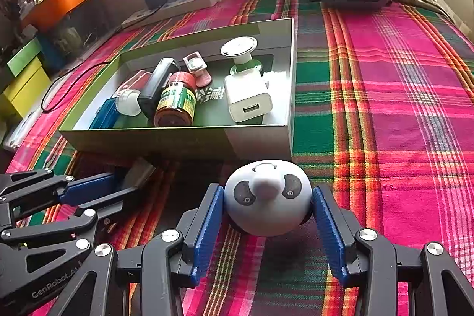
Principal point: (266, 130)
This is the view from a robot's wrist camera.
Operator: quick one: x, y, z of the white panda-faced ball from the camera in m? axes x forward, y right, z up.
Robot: (0.109, 0.001, -0.034)
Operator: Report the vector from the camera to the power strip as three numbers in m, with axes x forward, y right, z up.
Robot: (0.433, -0.194, 0.270)
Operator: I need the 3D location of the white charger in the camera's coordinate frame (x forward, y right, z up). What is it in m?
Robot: (0.173, -0.014, 0.023)
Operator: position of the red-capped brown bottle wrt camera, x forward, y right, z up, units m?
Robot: (0.170, -0.068, 0.021)
